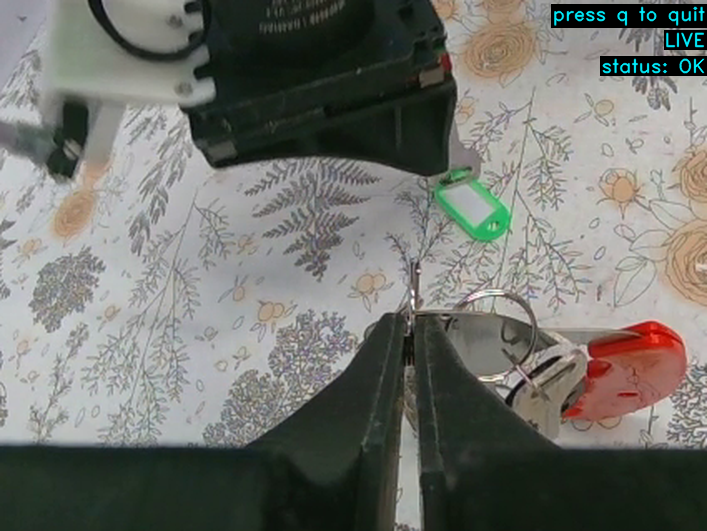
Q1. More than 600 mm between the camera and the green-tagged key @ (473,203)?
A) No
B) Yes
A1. A

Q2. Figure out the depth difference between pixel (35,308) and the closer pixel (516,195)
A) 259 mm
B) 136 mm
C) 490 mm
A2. B

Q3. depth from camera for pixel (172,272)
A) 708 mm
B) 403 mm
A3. B

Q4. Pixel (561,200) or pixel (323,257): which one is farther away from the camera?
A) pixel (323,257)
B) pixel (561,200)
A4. A

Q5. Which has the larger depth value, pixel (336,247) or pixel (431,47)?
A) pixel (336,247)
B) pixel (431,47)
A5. A

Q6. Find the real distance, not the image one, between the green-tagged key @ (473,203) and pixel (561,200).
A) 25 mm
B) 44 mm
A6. B

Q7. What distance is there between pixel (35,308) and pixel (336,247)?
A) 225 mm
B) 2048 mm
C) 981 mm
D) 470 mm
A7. A

